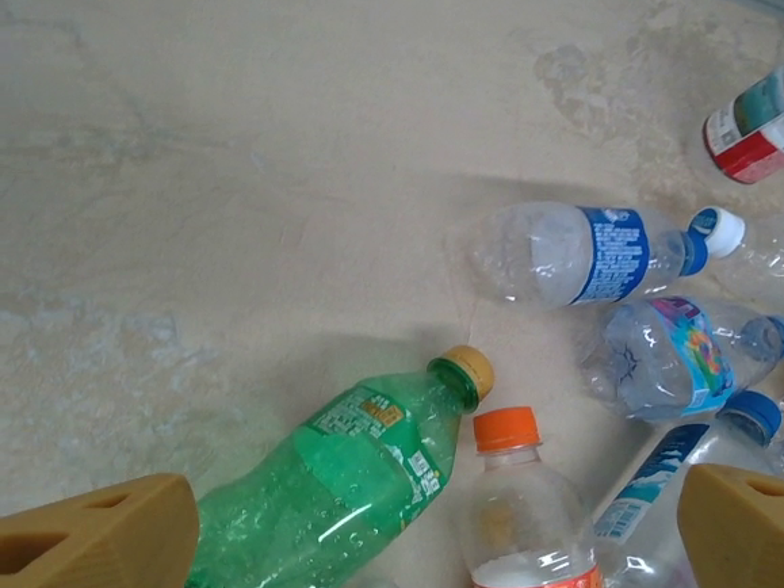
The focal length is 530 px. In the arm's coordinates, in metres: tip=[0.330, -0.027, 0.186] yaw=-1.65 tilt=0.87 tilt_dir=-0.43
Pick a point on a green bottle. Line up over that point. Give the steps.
Green bottle: at (290, 529)
Where the gripper would land: (312, 489)
Gap right in the image ≈ -0.007 m
Gap up in the image ≈ -0.014 m
Image right, in the arm's axes = (cos(yaw), sin(yaw)) = (cos(-1.65), sin(-1.65)) = (-0.079, -0.997)
Image up, in the arm's axes = (-sin(yaw), cos(yaw)) = (0.997, -0.079)
Move = gap right × image right + gap up × image up = -0.007 × (-0.079, -0.997) + (-0.014) × (0.997, -0.079) = (-0.013, 0.008) m
Target = tip + move = (0.330, -0.027) + (-0.013, 0.008) = (0.317, -0.019) m
Distance to move = √((-0.013)² + 0.008²) = 0.015 m
Lined up already (within 0.02 m)? 0.015 < 0.02, so yes
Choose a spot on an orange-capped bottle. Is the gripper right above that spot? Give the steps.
Orange-capped bottle: at (528, 538)
Where the gripper would land: (312, 489)
Gap right in the image ≈ 0.096 m
Gap up in the image ≈ -0.018 m
Image right, in the arm's axes = (cos(yaw), sin(yaw)) = (cos(-1.65), sin(-1.65)) = (-0.079, -0.997)
Image up, in the arm's axes = (-sin(yaw), cos(yaw)) = (0.997, -0.079)
Move = gap right × image right + gap up × image up = 0.096 × (-0.079, -0.997) + (-0.018) × (0.997, -0.079) = (-0.026, -0.094) m
Target = tip + move = (0.330, -0.027) + (-0.026, -0.094) = (0.304, -0.121) m
Distance to move = √((-0.026)² + (-0.094)²) = 0.098 m
Lined up (within 0.02 m)? 0.098 ≥ 0.02, so no
